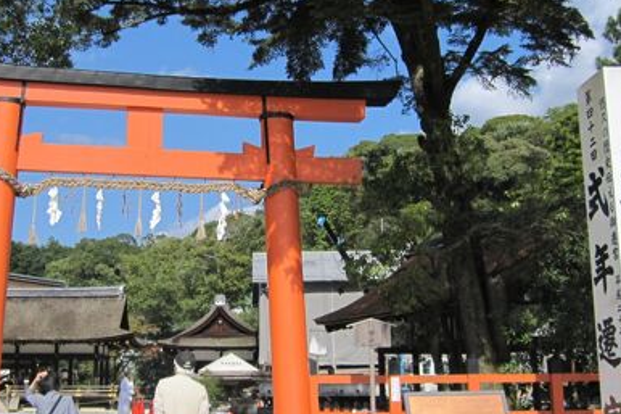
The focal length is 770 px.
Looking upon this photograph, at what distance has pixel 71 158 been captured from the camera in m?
10.3

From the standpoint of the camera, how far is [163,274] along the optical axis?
41.1 meters

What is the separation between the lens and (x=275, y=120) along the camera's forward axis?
36.1 ft

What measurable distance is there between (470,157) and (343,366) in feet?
70.7

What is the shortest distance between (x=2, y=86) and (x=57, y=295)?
2096 cm

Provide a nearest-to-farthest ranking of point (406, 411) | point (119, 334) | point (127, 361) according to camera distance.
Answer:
point (406, 411) → point (119, 334) → point (127, 361)

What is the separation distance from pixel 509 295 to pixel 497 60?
407 centimetres

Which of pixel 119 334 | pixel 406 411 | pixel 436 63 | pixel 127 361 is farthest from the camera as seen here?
pixel 127 361

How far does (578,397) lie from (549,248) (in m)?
2.22

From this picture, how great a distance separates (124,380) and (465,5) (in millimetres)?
13894

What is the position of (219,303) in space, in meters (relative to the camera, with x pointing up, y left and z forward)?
(-3.72, 3.51, 29.59)

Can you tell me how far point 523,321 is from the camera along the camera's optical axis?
12470 mm

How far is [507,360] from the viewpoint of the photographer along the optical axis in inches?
479

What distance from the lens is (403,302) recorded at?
1104cm

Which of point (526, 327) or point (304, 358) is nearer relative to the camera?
point (304, 358)

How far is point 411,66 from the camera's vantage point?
1200 cm

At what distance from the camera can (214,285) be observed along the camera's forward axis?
40.0m

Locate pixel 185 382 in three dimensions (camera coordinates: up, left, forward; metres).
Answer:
(-1.36, 0.97, 5.95)

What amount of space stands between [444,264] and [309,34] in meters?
4.12

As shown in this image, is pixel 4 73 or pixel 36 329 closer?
pixel 4 73

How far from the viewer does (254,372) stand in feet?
71.8

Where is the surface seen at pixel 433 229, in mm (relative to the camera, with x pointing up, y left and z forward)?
(-317, -1721, 10945)
